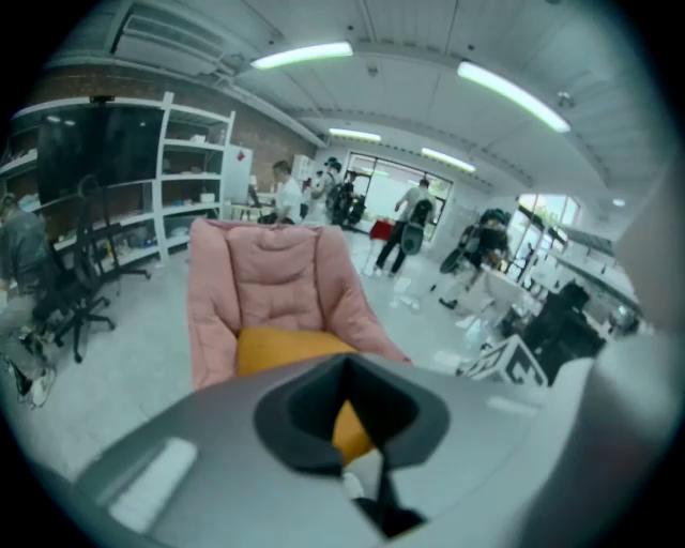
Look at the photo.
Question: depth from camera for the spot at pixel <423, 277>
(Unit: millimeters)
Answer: 3014mm

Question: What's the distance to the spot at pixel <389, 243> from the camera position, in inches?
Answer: 95.2in

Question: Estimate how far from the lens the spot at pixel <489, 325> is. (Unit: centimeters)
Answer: 196.5cm

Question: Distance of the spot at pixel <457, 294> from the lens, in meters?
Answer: 2.118m

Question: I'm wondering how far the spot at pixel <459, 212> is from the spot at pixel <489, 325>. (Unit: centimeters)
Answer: 336.7cm

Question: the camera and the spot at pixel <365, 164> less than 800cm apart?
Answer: yes

